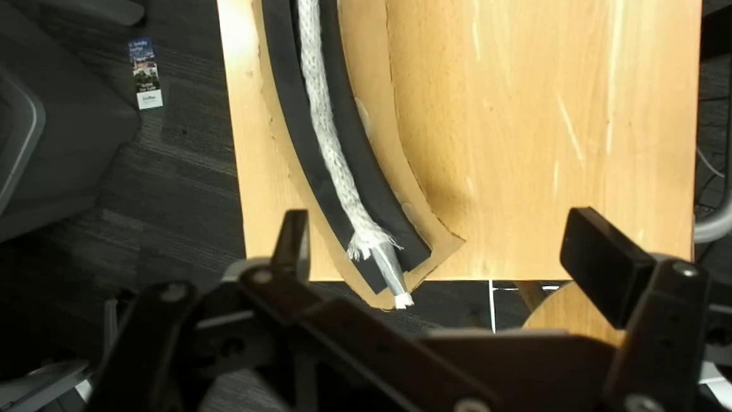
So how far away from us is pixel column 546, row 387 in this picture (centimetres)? Pixel column 546, row 387 sits about 8cm away.
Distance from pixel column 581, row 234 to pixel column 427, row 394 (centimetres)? My estimate is 10cm.
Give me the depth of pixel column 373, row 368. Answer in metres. 0.08m or so.
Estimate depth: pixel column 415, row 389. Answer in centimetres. About 7cm from the camera.
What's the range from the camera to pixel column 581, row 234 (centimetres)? Approximately 15cm.
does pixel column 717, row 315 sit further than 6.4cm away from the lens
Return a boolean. True
